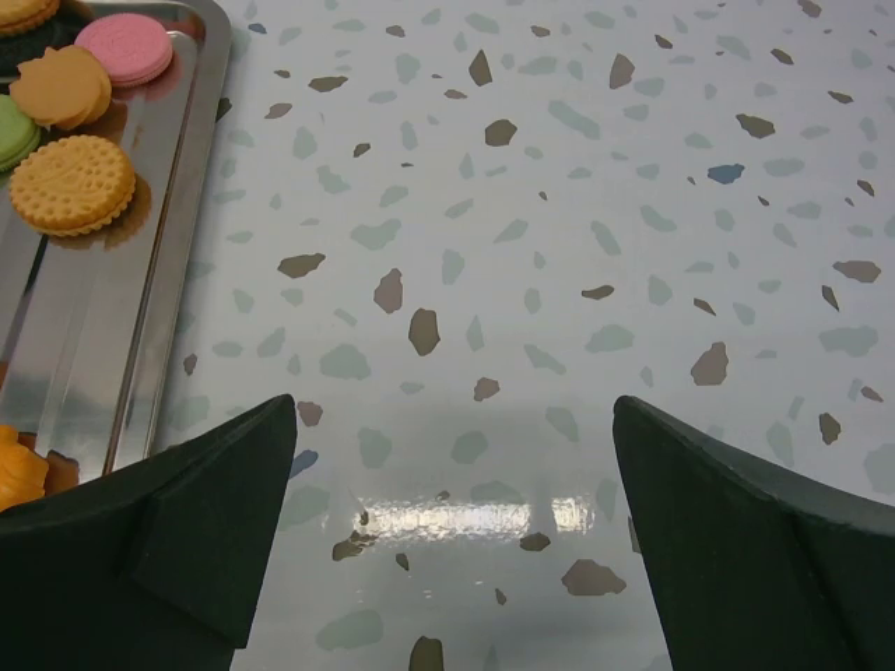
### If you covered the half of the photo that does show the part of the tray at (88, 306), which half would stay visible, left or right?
right

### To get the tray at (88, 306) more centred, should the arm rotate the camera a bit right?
no

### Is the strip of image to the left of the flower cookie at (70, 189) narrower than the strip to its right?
yes

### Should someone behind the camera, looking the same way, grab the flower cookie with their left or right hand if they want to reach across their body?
right

